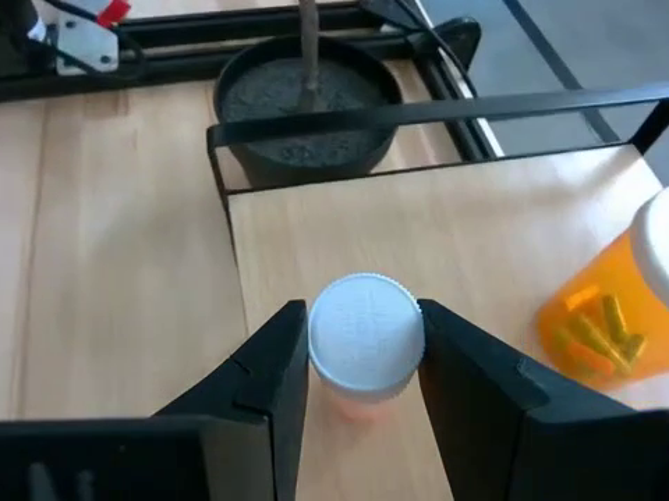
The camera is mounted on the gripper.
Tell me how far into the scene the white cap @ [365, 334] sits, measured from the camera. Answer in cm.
It's about 9.6 cm away.
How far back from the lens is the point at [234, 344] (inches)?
Somewhere near 12.0 in.
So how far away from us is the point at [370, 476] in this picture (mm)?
The depth is 140 mm.
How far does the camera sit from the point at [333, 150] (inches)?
It's roughly 11.1 in from the lens.
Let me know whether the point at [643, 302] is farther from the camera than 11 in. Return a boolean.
false
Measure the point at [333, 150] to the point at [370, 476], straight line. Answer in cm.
Straight line: 19.5 cm.
